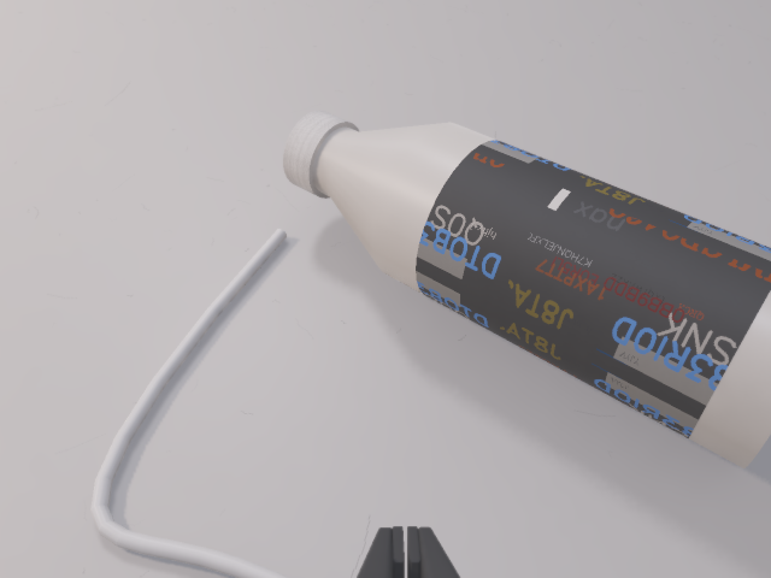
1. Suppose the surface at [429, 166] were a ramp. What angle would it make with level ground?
Roughly 23 degrees
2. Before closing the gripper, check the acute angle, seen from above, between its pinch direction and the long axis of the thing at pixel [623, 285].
Roughly 39 degrees
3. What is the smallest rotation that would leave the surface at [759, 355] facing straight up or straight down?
Roughly 44 degrees
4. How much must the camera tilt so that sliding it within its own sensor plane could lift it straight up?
Roughly 47 degrees
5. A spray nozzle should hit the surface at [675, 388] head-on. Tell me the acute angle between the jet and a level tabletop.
Roughly 12 degrees
